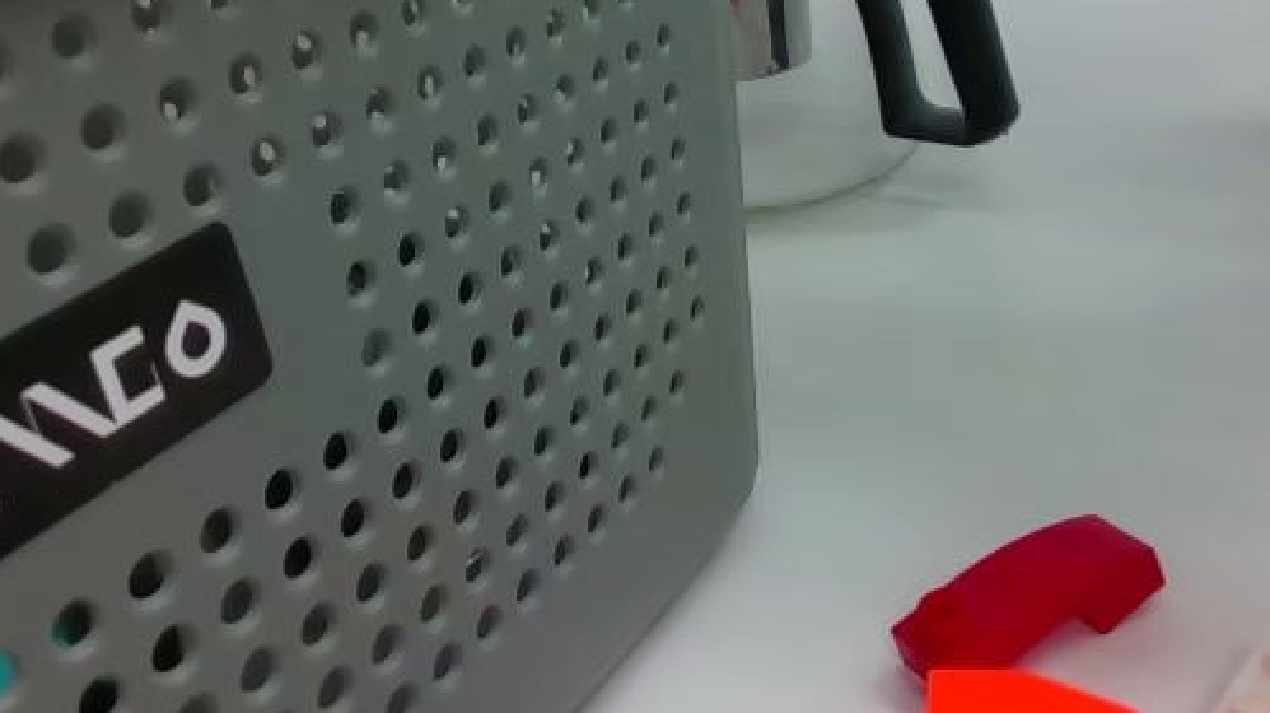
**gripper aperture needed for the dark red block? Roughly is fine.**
0.02 metres

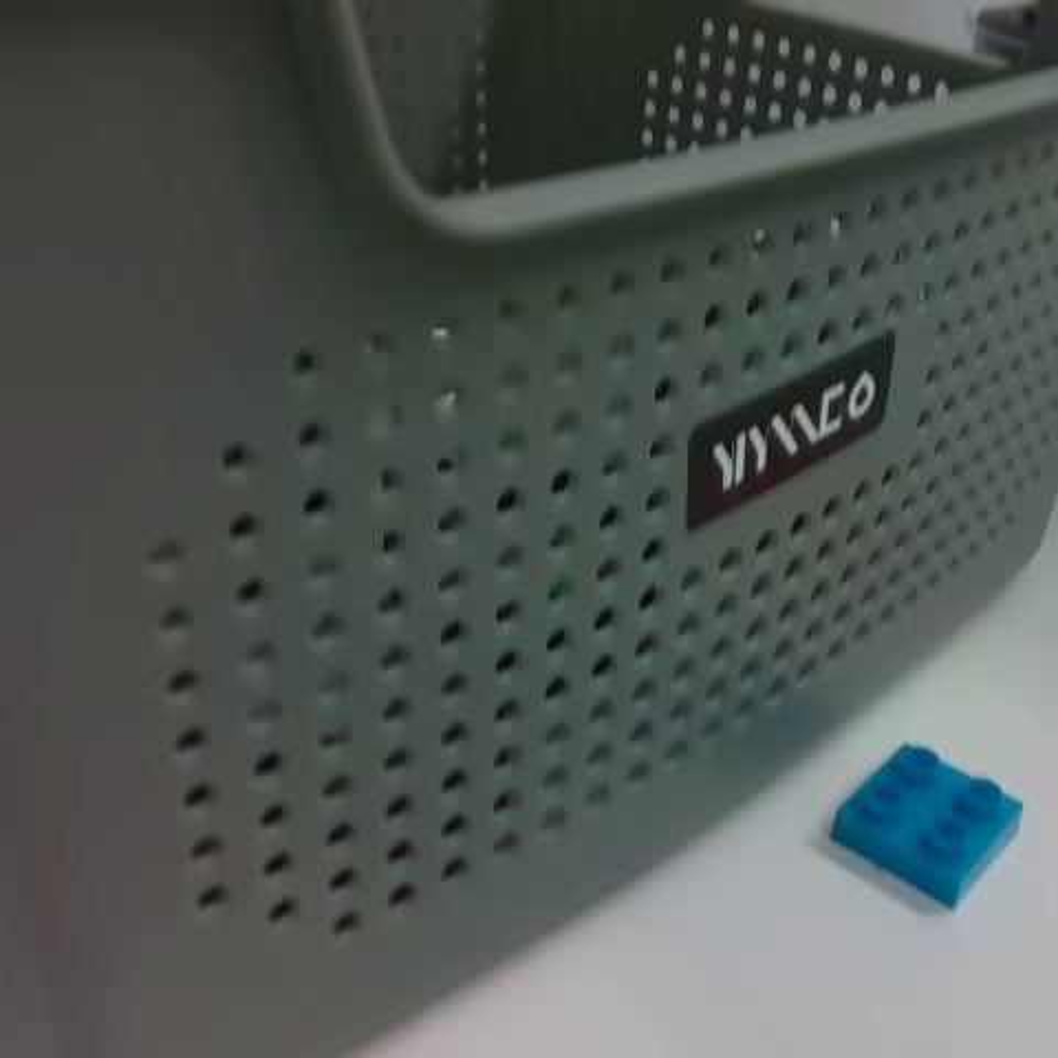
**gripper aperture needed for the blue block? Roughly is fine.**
0.03 metres

